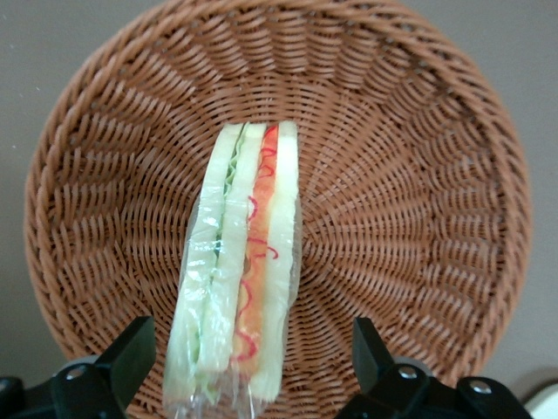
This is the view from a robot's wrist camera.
(1) Please report the distance between the lens and the sandwich at pixel (x=239, y=279). A rough figure will do.
Solution: 0.15 metres
(2) Say whether the spot at (x=44, y=367) is located less than 0.2 metres from the camera that shot this. Return a boolean.
Solution: False
(3) How much more remote from the camera is the basket at pixel (x=411, y=175) than the spot at (x=61, y=371)? A rough figure will do.
Solution: 0.13 metres
